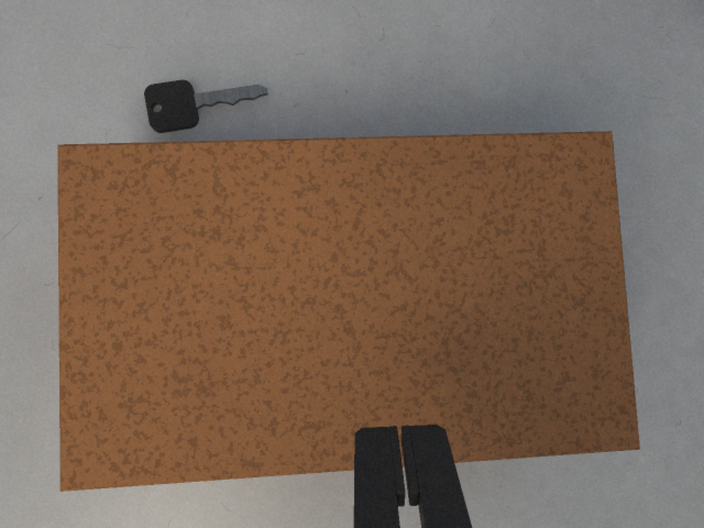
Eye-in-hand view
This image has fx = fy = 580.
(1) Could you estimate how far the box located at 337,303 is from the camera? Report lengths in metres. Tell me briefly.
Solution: About 0.161 metres.
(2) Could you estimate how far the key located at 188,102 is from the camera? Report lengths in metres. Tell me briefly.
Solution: About 0.220 metres.
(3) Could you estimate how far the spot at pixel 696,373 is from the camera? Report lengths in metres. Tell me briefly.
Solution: About 0.230 metres.
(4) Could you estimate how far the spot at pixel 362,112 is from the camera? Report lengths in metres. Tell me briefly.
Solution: About 0.228 metres.
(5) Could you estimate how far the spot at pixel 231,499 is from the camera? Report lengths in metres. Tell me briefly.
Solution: About 0.212 metres.
